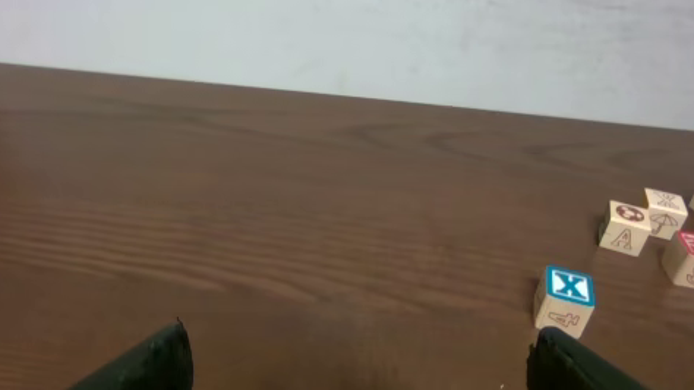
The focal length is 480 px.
how far between point 397,192 and point 642,178
Measure in millimetres. No need to be exact.
About 264 millimeters, straight-line.
How far is it from point 321,160 over to point 41,308? Measure in millimetres. No need to be exact.
Around 262 millimeters.
Depth to point 486,247, please. Measure in millimetres. No need to be exact.
Around 378 millimeters.
